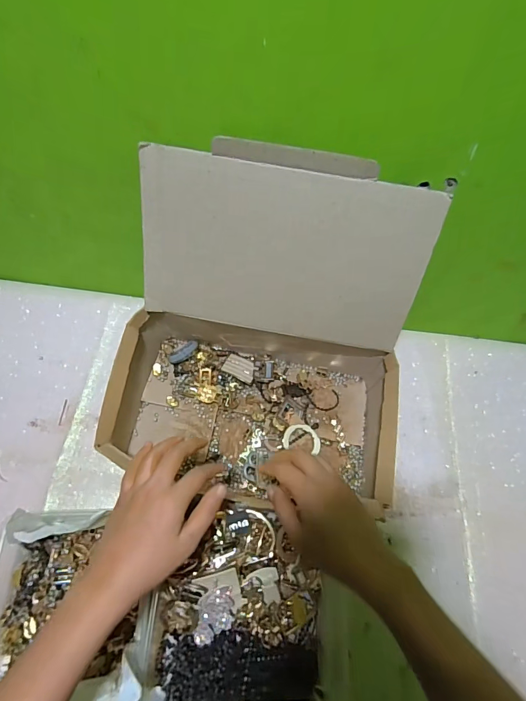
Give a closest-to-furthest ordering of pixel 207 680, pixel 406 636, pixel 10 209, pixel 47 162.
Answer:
pixel 406 636, pixel 207 680, pixel 47 162, pixel 10 209

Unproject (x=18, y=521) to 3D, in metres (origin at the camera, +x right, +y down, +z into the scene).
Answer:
(-0.260, 0.182, 0.409)

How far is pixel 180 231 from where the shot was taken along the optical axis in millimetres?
429

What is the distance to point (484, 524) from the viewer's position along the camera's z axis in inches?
19.38

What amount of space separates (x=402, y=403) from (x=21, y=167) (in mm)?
571

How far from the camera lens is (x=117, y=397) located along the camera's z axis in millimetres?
447

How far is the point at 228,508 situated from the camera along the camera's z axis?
42.0 centimetres

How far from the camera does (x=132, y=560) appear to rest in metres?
0.295

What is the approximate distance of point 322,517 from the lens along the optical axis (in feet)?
1.008

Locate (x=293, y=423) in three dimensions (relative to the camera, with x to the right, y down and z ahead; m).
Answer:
(0.042, 0.099, 0.521)

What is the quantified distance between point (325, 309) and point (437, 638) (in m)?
0.322

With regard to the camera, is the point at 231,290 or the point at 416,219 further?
the point at 231,290

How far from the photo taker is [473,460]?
532 mm

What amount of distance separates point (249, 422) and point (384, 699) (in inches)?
12.88

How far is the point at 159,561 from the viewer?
0.301 metres

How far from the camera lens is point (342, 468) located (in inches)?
20.01

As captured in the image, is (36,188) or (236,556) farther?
(36,188)

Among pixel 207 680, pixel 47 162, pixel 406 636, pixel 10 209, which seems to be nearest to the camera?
pixel 406 636

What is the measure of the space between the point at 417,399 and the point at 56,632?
492mm

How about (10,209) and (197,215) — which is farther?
(10,209)

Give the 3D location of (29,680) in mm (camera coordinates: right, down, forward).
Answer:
(-153, 217, 253)

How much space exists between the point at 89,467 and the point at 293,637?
0.321 meters

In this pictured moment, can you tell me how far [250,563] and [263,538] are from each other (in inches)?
1.76
